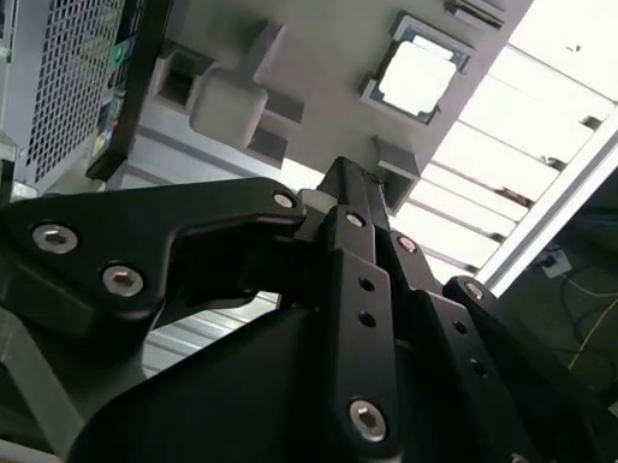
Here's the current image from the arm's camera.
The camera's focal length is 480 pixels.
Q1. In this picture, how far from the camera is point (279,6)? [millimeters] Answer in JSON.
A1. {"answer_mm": 311}

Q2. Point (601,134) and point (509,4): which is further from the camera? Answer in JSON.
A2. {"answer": "point (601,134)"}

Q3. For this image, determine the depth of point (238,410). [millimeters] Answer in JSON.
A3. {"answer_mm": 65}

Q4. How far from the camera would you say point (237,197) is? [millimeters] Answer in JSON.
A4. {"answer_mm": 104}

